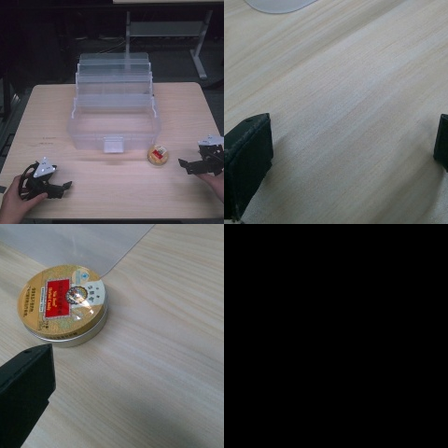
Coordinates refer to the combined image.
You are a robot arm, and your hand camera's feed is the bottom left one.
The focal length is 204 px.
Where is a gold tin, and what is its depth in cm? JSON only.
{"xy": [63, 304], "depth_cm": 15.7}
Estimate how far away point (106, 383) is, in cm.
15.1
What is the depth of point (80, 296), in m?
0.160
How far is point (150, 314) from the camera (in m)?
0.180
